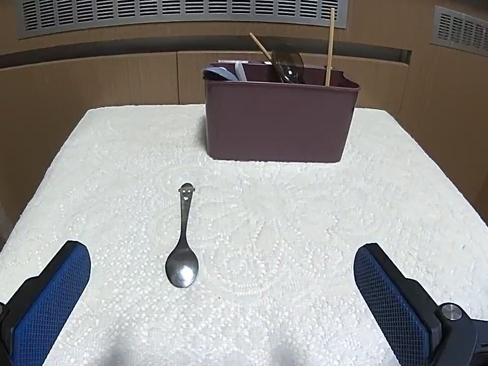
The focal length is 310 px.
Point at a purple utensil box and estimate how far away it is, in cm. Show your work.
Position in the image: (263, 117)
Edge pixels: (205, 110), (352, 113)
Size in pixels = √((352 − 205)² + (113 − 110)²) = 147 px
True size ≈ 17.7 cm
Distance from the camera = focal length × true size ÷ size in pixels = 310 × 17.7 ÷ 147 = 37.3 cm
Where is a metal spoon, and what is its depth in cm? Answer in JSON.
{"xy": [181, 264], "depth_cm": 25.0}
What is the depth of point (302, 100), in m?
0.346
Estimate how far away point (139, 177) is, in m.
0.359
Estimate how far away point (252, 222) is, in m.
0.300
